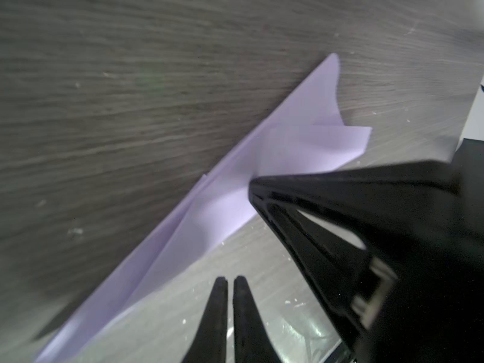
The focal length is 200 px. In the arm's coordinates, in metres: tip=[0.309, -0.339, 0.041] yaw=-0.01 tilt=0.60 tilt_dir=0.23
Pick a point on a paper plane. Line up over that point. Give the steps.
Paper plane: at (214, 210)
Spot straight below the gripper: (201, 257)
Offset right in the picture ≈ 0.008 m
Offset up in the picture ≈ 0.026 m
Picture right, in the arm's axes = (cos(yaw), sin(yaw)) = (cos(-0.01), sin(-0.01)) = (1.000, -0.010)
Picture up, in the arm's axes = (-sin(yaw), cos(yaw)) = (0.010, 1.000)
Move = offset right × picture right + offset up × picture up = 0.008 × (1.000, -0.010) + 0.026 × (0.010, 1.000) = (0.008, 0.026) m
Target = tip + move = (0.309, -0.339) + (0.008, 0.026) = (0.317, -0.313) m
Distance to move = √(0.008² + 0.026²) = 0.027 m
Lined up before moving (within 0.02 m)? 0.027 ≥ 0.02, so no
